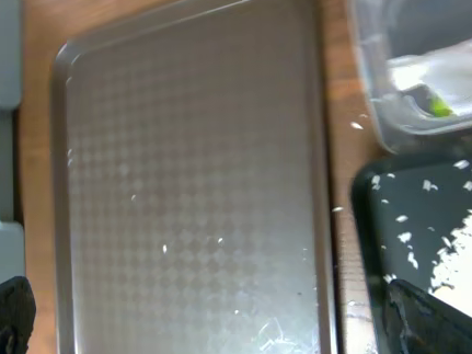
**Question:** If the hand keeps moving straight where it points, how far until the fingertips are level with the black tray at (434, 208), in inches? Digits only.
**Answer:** 5.6

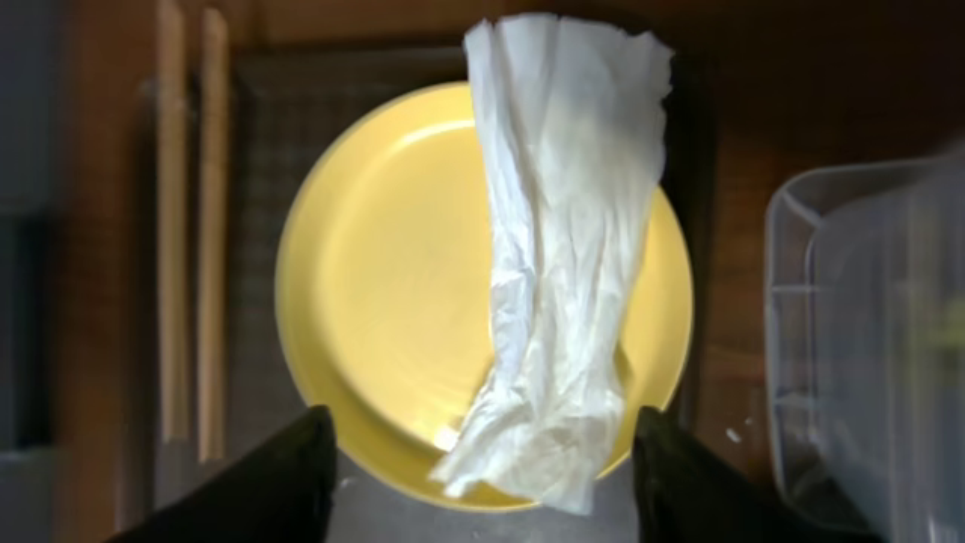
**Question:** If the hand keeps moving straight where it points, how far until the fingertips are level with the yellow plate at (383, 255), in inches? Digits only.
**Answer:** 5.8

